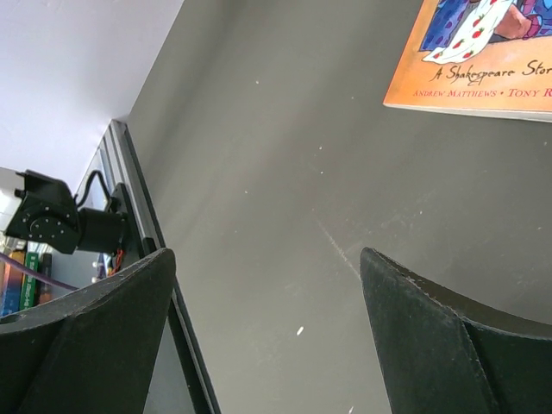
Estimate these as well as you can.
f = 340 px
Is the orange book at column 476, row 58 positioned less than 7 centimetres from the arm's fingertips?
no
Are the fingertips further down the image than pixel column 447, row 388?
no
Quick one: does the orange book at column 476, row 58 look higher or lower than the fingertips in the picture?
higher
